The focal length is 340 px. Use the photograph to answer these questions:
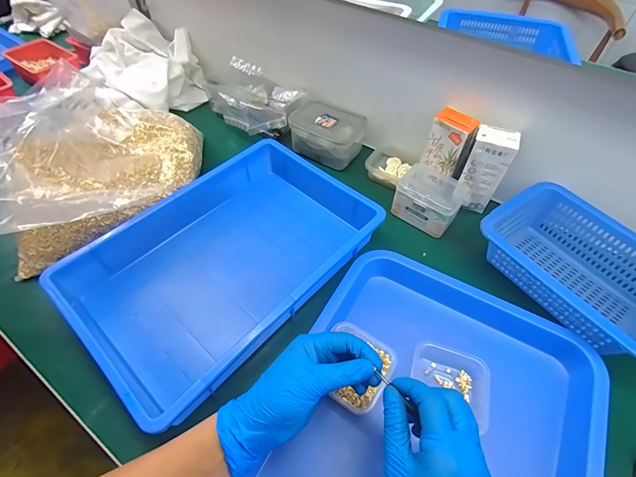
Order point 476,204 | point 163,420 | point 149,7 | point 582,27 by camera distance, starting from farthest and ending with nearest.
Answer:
point 582,27
point 149,7
point 476,204
point 163,420

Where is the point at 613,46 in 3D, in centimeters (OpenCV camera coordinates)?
(121.1, -78.5, 140.9)

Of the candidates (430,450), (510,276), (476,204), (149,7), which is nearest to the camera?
(430,450)

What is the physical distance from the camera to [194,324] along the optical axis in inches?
16.92

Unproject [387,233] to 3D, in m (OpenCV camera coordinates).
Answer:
(0.122, -0.009, 0.609)

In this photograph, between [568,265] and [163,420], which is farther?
[568,265]

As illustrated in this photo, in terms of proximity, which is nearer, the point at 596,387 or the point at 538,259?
the point at 596,387

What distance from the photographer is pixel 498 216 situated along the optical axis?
1.492 feet

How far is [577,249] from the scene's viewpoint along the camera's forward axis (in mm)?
493

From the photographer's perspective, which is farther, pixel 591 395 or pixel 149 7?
pixel 149 7

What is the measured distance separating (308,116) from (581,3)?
4.743ft

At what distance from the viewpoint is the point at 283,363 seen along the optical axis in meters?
0.30

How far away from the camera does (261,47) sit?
669 millimetres

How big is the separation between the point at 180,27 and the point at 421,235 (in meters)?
0.66

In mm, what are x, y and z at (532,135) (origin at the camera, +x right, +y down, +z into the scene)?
(325, -156, 521)

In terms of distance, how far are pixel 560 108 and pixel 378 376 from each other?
457mm

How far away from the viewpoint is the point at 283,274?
0.48 m

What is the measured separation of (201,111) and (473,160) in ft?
1.75

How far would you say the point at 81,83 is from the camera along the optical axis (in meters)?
0.45

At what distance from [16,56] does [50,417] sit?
1040mm

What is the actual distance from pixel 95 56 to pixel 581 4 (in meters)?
1.69

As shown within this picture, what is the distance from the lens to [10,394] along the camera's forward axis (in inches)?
44.78

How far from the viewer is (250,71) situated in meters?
0.68
